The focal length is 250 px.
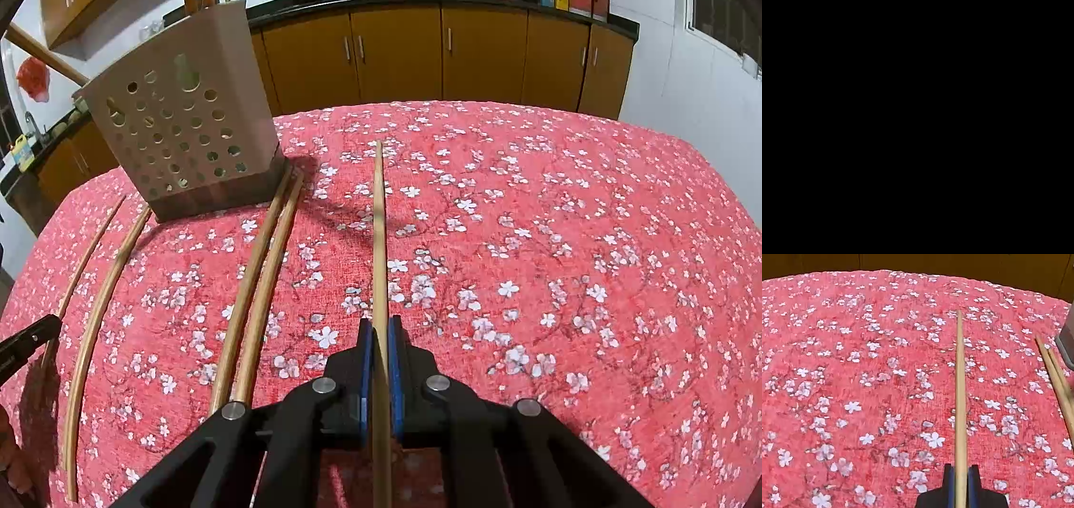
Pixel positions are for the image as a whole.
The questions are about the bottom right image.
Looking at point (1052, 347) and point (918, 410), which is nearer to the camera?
point (918, 410)

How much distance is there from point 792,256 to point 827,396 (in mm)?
1488

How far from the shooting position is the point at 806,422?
14.9 cm

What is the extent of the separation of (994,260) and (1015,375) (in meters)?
1.210

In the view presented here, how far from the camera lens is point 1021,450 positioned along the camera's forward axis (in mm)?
136

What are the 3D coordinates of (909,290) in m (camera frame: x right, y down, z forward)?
(-0.013, -0.109, 0.284)

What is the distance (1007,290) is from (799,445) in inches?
11.93

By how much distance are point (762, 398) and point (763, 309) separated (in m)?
0.169

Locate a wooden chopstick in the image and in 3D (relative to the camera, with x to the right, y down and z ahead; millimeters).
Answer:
(960, 392), at (28, 7, 163)

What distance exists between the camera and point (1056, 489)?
11.6 centimetres

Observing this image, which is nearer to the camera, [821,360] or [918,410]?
[918,410]

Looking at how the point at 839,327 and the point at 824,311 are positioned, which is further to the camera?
the point at 824,311

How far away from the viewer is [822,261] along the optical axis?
1.247 meters

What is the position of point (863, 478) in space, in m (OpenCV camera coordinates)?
(-0.031, 0.051, 0.123)

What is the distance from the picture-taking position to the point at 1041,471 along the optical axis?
4.92 inches

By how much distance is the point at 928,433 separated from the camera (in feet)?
0.474

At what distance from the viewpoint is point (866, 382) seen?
174mm

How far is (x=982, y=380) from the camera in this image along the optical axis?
0.179m

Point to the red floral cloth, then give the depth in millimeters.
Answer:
[801,412], 154 millimeters
